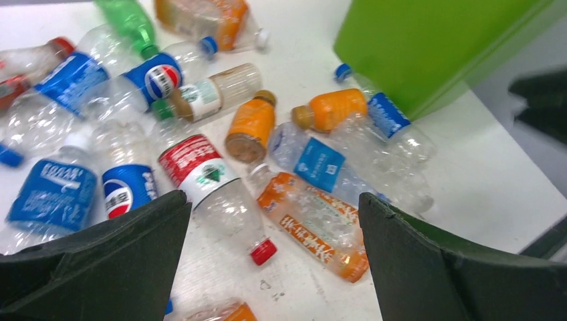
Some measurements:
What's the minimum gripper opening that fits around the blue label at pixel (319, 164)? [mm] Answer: 59 mm
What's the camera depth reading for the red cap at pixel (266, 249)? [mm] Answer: 344 mm
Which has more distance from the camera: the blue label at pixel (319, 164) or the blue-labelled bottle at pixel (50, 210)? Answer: the blue label
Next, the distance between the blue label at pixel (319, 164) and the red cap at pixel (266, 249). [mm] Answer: 150 mm
